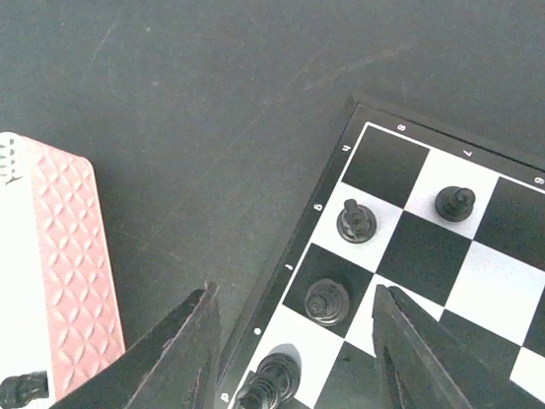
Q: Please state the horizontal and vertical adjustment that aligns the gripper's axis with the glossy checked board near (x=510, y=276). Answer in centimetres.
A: You'd move 9.1 cm right and 3.7 cm down.
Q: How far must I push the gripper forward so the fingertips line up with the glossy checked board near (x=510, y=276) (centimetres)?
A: Around 5.5 cm to go.
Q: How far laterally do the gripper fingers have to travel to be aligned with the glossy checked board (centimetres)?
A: Something like 9.1 cm right.
